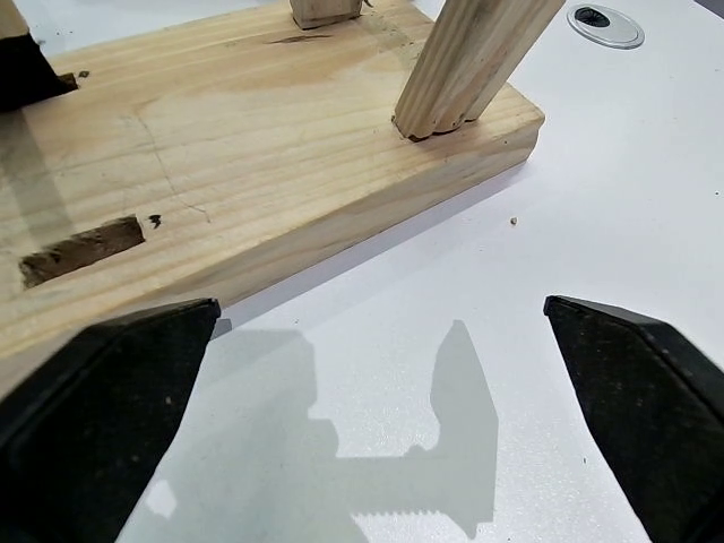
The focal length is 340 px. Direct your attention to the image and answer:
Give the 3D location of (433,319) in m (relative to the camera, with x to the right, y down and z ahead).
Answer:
(0.024, 0.012, 0.136)

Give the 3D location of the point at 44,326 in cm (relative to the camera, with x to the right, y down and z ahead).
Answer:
(-9.4, 1.1, 9.8)

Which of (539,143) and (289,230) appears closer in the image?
(289,230)

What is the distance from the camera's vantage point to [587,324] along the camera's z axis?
8.1 cm

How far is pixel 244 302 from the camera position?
0.13 metres

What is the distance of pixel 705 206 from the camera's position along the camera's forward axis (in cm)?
17.3

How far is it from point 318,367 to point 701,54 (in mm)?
353

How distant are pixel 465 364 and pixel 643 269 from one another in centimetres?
9.6

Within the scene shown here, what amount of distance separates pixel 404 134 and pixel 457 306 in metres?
0.08

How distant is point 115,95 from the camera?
143mm

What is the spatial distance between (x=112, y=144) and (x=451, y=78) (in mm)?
128

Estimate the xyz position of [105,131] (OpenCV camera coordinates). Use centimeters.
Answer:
(-10.4, -6.1, 13.3)

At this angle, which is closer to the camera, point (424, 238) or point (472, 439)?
point (472, 439)

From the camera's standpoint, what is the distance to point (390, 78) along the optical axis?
16.4 centimetres

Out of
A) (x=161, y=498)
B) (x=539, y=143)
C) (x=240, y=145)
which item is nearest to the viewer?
(x=161, y=498)

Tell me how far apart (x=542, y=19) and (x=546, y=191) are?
0.08 meters

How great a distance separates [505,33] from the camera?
11.1 centimetres

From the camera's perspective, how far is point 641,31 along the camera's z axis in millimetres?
251

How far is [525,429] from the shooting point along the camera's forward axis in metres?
0.12

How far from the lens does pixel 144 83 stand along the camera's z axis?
0.15m

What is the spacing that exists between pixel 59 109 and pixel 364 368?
16.0cm

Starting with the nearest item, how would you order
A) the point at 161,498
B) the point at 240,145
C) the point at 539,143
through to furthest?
the point at 161,498
the point at 240,145
the point at 539,143
